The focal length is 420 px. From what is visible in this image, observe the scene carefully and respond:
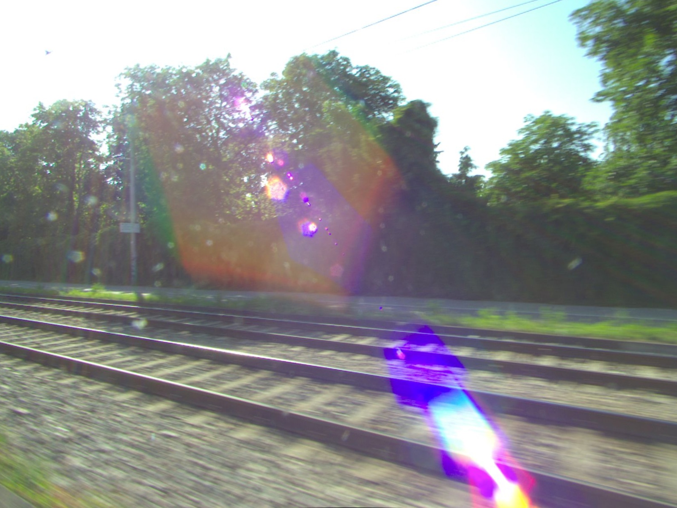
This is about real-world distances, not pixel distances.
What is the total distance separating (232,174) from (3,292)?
13360mm

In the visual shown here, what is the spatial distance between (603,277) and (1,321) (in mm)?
16377

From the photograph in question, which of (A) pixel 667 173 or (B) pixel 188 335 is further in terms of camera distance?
(A) pixel 667 173

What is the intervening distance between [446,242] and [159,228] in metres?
15.1

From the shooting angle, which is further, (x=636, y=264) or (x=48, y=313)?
(x=48, y=313)

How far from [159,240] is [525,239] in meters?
17.7

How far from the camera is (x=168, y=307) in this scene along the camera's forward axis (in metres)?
13.5

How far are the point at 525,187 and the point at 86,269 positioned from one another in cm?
2616

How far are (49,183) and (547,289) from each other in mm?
38095

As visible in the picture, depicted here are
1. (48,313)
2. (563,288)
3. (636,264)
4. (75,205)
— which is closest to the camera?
(636,264)

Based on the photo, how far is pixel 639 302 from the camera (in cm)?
1095

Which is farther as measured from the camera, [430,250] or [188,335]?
[430,250]

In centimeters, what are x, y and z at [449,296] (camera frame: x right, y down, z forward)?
(372, 136, 1382)

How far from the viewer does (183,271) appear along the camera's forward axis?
70.0 feet

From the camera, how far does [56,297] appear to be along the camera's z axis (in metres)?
17.8

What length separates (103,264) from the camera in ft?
84.5

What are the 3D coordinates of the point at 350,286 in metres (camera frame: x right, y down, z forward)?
(0.46, 1.21, 15.93)

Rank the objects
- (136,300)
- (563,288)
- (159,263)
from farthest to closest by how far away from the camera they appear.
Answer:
(159,263) > (136,300) > (563,288)

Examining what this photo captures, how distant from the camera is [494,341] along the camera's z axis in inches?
303

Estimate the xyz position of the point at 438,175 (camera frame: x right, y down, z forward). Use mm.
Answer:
(3667, -2781, 15188)

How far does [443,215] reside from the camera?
1395cm

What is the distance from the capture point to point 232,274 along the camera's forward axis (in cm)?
1970

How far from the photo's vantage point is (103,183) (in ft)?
116
